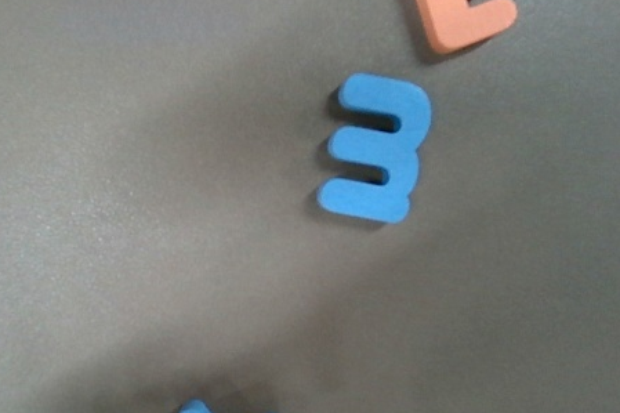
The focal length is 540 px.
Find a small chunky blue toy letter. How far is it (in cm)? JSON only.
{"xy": [367, 93], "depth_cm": 14.0}
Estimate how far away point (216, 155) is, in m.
0.15
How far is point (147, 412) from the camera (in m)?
0.17
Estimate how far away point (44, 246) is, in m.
0.16
